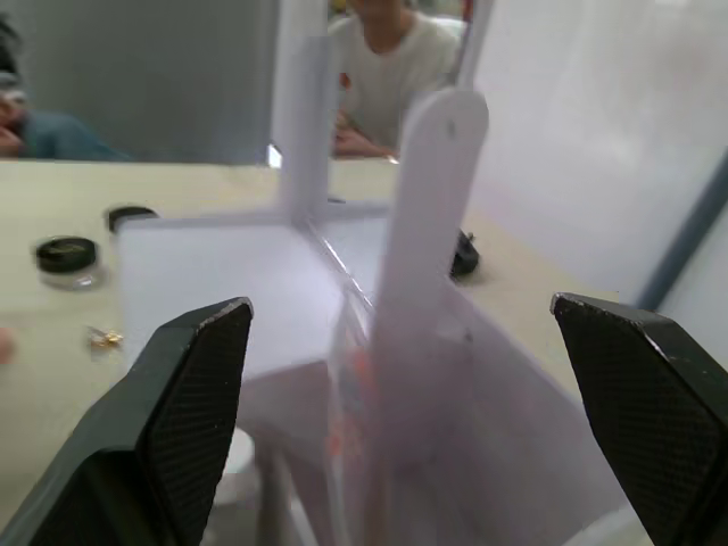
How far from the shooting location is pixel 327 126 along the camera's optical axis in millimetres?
301

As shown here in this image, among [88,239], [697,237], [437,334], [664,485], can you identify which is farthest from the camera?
[697,237]

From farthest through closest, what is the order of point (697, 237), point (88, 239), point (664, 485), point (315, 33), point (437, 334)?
point (697, 237)
point (88, 239)
point (315, 33)
point (437, 334)
point (664, 485)

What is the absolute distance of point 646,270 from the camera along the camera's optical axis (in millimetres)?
725

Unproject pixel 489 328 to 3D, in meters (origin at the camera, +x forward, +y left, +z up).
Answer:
(0.230, -0.065, -0.030)

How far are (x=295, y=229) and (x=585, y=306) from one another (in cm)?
24.0

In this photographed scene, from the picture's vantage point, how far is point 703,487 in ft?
0.199

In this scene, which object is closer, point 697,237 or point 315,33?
point 315,33

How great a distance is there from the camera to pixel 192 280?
0.240 m

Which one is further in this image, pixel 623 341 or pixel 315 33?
pixel 315 33

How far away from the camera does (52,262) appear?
39.4 cm

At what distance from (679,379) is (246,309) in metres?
0.080

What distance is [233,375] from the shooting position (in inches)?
3.48

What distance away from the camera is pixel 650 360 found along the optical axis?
0.070 metres

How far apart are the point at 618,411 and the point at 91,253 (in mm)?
457

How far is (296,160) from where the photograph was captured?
31.1cm

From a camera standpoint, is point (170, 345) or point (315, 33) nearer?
point (170, 345)

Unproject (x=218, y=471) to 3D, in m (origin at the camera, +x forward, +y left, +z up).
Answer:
(0.079, 0.026, -0.036)

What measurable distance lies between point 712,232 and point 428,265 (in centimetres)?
65.8

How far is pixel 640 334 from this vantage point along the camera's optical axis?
7.2cm

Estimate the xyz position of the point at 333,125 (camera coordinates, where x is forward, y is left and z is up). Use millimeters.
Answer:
(303, 20, 97)

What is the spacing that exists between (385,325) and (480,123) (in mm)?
96

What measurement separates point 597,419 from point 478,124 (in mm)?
118
